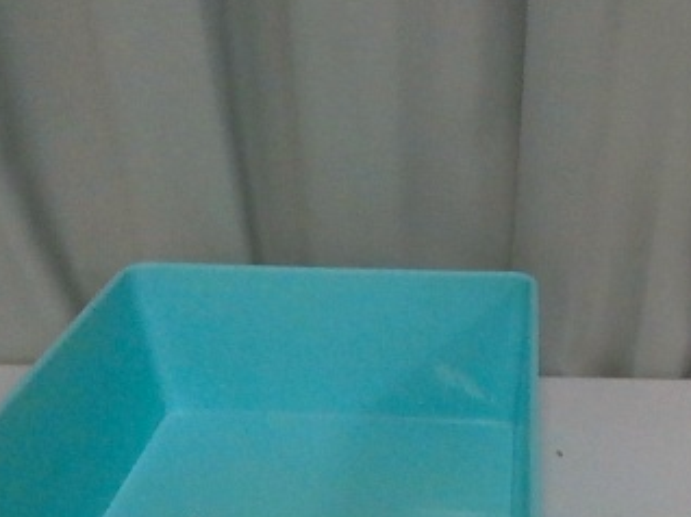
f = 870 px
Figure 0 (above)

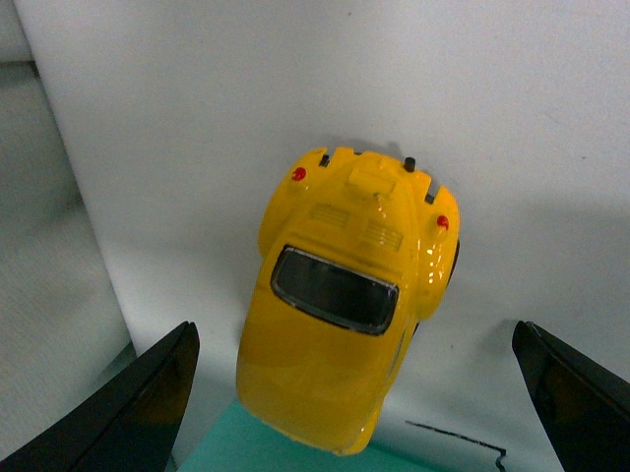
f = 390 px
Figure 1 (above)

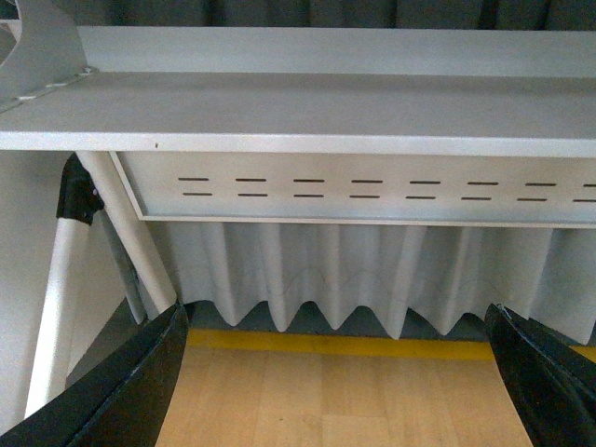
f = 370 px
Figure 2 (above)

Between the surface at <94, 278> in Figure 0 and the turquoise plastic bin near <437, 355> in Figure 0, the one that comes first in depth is the turquoise plastic bin near <437, 355> in Figure 0.
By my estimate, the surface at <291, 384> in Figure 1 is 8 centimetres from the camera.
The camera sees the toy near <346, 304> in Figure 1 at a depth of 8 centimetres.
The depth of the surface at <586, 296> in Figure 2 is 67 centimetres.
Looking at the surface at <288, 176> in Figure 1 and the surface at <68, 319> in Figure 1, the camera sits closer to the surface at <288, 176> in Figure 1.
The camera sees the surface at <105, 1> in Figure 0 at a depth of 49 centimetres.
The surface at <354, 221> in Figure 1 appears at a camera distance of 8 centimetres.
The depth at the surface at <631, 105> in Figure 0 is 48 centimetres.
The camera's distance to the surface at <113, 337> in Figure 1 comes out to 17 centimetres.
